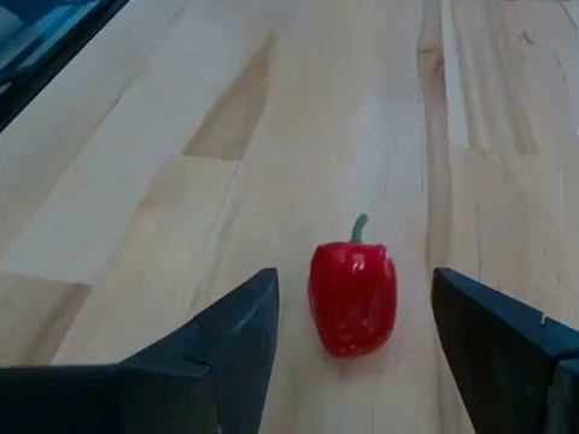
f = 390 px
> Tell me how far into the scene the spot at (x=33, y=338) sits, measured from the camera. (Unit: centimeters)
14.3
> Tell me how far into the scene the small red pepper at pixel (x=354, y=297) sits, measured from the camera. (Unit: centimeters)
11.6
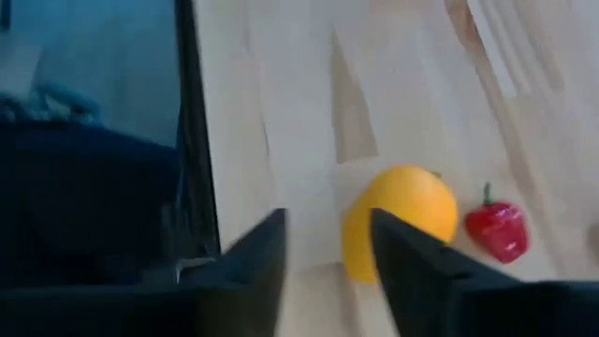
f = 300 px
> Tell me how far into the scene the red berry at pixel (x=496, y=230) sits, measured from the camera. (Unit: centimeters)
17.8
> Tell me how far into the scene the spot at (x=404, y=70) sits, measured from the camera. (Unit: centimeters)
22.9
